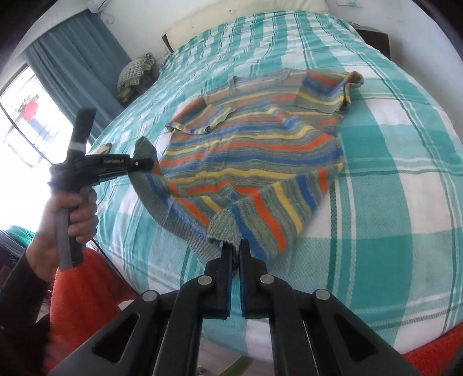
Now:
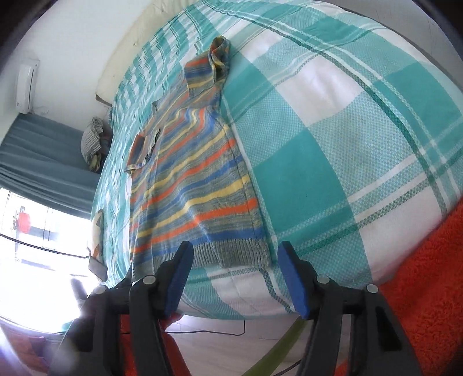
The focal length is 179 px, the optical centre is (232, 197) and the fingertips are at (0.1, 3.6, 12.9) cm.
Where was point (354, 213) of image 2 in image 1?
[404, 314]
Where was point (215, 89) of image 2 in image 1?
[333, 120]
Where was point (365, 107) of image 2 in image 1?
[446, 243]
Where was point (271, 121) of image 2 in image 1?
[388, 204]
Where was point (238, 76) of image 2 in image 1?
[361, 127]
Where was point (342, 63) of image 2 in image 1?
[448, 194]
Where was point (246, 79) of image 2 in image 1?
[370, 138]
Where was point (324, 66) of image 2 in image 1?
[438, 186]
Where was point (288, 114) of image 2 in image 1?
[403, 209]
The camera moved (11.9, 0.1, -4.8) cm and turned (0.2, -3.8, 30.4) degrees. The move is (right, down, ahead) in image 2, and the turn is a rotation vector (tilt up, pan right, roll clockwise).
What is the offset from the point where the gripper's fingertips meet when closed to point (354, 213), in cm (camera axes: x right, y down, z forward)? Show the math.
Same point in image 1: (404, 314)
Lens distortion: too large to triangulate
Depth ≈ 11.5 cm
Right of the camera ≈ 9.5 cm
Down from the camera ≈ 1.3 cm
From the fingertips = (right, down, depth) − fingertips = (9.5, 1.3, 11.5) − (0.1, 3.6, 12.9) = (9.4, -2.3, -1.4) cm
Is that point where the fingertips would close? no
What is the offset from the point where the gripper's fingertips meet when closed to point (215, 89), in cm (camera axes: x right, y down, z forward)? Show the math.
Same point in image 1: (333, 120)
Lens distortion: too large to triangulate
Depth ≈ 26.6 cm
Right of the camera ≈ -3.0 cm
Down from the camera ≈ -18.6 cm
From the fingertips = (right, down, depth) − fingertips = (-3.0, -18.6, 26.6) − (0.1, 3.6, 12.9) = (-3.1, -22.2, 13.7) cm
Is that point where the fingertips would close? no
